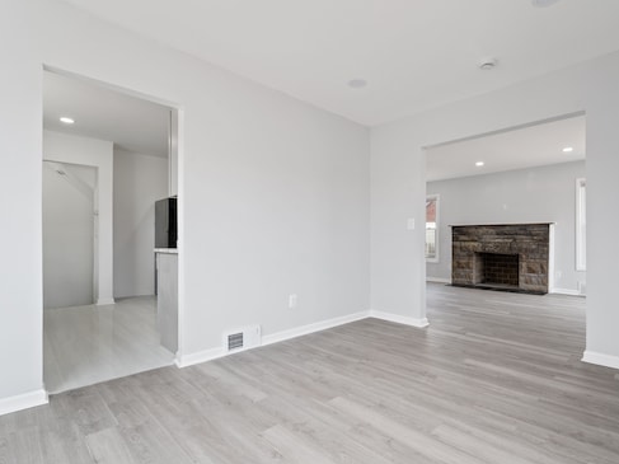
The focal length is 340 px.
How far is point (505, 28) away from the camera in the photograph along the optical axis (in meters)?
2.30

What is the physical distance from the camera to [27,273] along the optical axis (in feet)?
7.30

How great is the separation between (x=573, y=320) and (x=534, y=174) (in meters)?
3.64

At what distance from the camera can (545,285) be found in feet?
19.5

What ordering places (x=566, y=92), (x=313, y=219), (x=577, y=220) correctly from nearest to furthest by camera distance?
(x=566, y=92) < (x=313, y=219) < (x=577, y=220)

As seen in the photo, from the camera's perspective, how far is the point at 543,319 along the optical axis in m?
3.97

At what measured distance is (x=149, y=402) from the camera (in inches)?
85.6

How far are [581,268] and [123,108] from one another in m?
7.67

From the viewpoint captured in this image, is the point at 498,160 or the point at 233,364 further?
the point at 498,160

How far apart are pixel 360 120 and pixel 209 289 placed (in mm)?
2729

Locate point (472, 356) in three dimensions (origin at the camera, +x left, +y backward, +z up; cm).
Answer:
(-142, -276, -108)

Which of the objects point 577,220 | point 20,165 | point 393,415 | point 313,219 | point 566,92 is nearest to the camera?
point 393,415

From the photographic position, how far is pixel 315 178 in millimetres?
3828

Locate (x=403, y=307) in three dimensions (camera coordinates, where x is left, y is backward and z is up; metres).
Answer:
(-1.16, -3.97, -0.92)

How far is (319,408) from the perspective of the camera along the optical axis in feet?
6.51

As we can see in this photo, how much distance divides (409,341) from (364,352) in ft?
1.92

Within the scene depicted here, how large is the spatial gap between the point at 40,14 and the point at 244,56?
4.19 feet

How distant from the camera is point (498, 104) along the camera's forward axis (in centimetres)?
315

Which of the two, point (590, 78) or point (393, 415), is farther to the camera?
point (590, 78)

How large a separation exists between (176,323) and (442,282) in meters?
6.46

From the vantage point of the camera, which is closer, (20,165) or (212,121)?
(20,165)

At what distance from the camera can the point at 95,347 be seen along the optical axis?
333 cm

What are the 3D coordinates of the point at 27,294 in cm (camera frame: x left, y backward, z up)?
(169, -222, -38)
